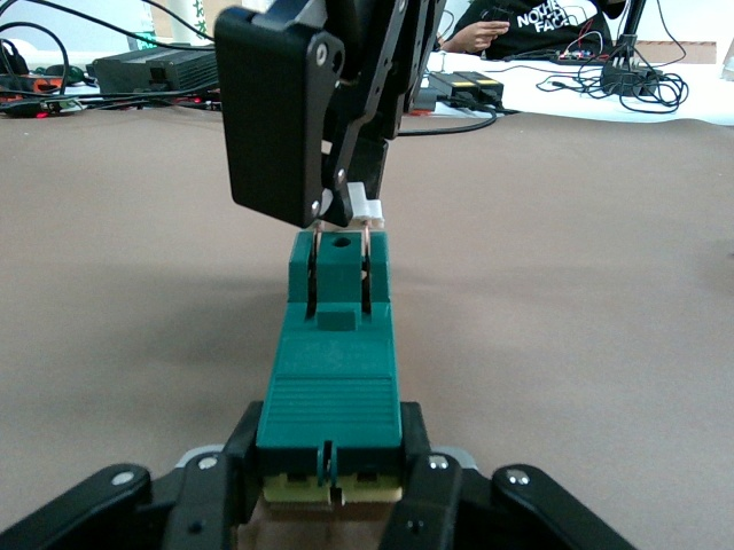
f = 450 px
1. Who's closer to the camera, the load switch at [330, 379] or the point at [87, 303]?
The load switch at [330, 379] is the nearer one.
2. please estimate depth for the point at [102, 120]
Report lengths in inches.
Roughly 21.4 inches from the viewpoint.
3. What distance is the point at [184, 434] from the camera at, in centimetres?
It's about 16.5 centimetres away.
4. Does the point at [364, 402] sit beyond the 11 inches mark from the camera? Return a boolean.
False
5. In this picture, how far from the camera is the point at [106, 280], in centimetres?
Its depth is about 25.1 centimetres.
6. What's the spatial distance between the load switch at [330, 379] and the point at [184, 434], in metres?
0.065 metres or so.
